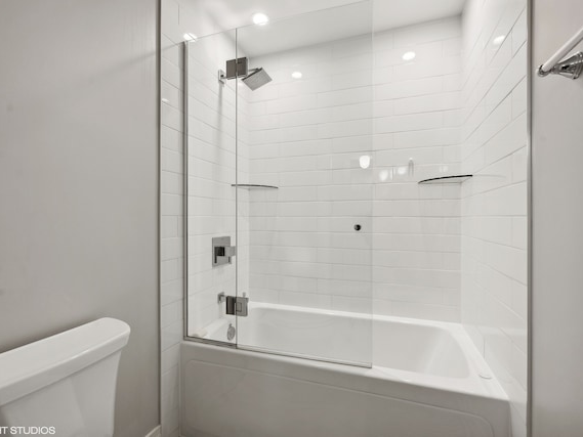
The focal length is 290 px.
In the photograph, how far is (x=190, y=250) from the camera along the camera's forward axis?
1.69 meters

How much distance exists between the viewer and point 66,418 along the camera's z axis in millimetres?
848

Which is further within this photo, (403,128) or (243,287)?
(403,128)

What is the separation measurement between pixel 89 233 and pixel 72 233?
6 centimetres

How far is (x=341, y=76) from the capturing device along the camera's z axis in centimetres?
159

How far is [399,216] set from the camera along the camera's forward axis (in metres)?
2.05

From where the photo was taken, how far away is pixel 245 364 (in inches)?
57.7

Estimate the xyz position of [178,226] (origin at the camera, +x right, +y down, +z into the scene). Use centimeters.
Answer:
(-63, 5, 163)

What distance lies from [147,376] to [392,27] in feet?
8.66

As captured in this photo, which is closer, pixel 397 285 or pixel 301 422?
pixel 301 422

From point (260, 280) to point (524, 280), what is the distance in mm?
1269

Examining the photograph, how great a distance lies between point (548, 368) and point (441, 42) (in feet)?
6.62

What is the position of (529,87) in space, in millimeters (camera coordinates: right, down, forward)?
(813, -448, 953)

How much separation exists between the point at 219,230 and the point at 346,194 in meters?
0.78

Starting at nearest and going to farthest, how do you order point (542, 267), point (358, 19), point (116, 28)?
point (542, 267)
point (116, 28)
point (358, 19)

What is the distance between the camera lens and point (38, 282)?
0.97 m

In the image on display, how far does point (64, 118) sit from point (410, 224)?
77.2 inches

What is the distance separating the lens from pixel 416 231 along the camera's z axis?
2.01 metres

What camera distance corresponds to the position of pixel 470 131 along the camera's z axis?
1.66 m

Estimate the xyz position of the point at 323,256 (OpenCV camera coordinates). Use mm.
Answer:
(184, 217, 1634)

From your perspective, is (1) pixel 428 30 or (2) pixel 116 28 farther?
(1) pixel 428 30

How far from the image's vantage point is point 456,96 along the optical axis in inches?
75.7

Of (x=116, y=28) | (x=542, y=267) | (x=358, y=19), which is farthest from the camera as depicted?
(x=358, y=19)
